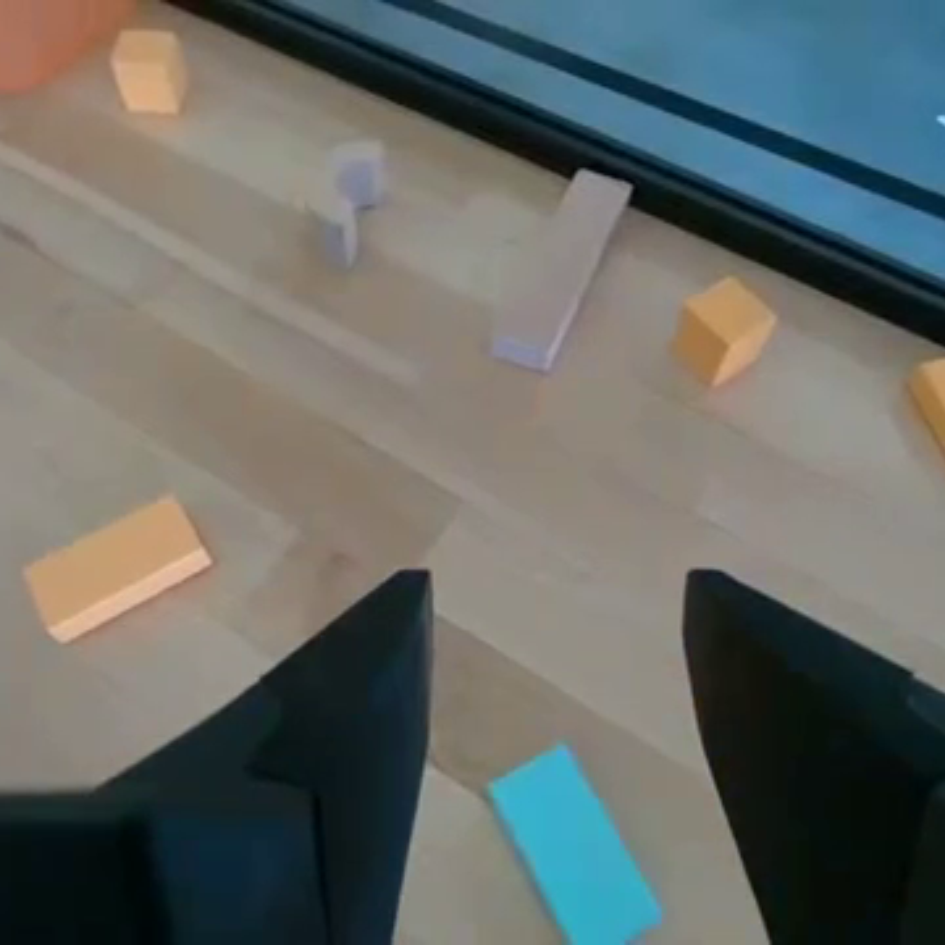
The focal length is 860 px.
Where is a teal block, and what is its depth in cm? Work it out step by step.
Location: (573, 841)
Edges: (531, 878), (618, 829)
Size in pixels = √((618 - 531)² + (878 - 829)²) = 100 px
Physical size ≈ 3.2 cm
Distance from the camera = focal length · physical size / size in pixels = 860 · 3.2 / 100 = 27.5 cm
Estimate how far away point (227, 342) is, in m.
0.394
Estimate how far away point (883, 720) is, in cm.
6.7
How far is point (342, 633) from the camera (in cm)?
8.5
